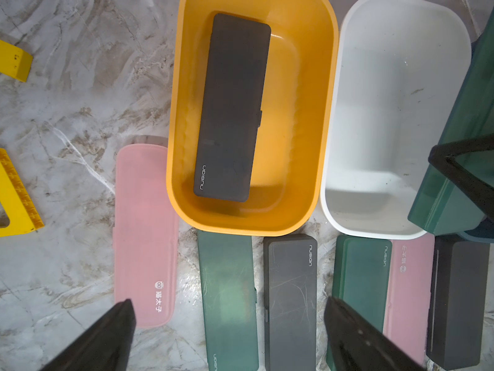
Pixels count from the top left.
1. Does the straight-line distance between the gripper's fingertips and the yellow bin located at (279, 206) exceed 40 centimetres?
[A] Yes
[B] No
[B] No
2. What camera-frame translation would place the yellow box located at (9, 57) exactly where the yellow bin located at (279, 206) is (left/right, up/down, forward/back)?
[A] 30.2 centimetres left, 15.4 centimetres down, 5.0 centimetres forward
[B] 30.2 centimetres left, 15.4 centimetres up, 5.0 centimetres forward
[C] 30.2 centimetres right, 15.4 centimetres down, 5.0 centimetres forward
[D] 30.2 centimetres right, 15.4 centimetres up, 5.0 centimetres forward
[C] 30.2 centimetres right, 15.4 centimetres down, 5.0 centimetres forward
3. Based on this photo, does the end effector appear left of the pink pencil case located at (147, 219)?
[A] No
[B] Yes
[A] No
